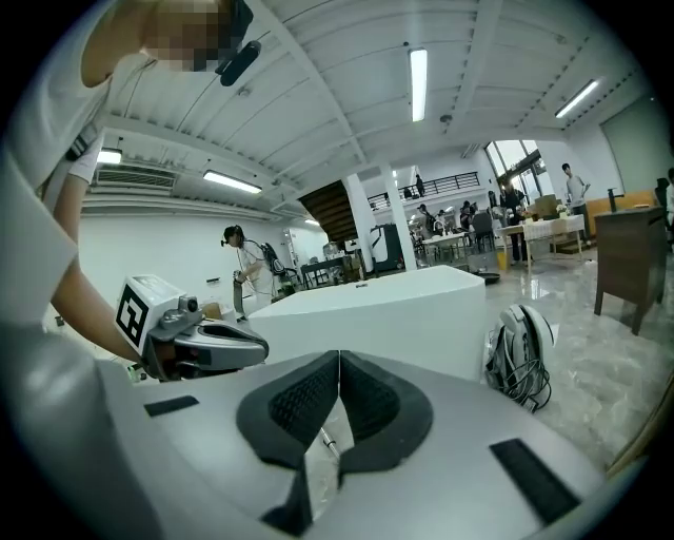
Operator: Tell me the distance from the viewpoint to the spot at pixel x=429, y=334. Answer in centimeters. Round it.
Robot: 65 cm.
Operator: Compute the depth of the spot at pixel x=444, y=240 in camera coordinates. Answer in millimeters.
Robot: 2530 mm.
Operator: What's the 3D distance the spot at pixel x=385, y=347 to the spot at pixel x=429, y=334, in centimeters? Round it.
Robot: 22 cm.
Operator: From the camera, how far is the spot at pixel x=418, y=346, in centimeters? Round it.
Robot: 68 cm.
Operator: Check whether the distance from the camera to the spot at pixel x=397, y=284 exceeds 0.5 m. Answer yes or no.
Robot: Yes.
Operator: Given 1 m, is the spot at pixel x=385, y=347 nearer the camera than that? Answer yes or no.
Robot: Yes.
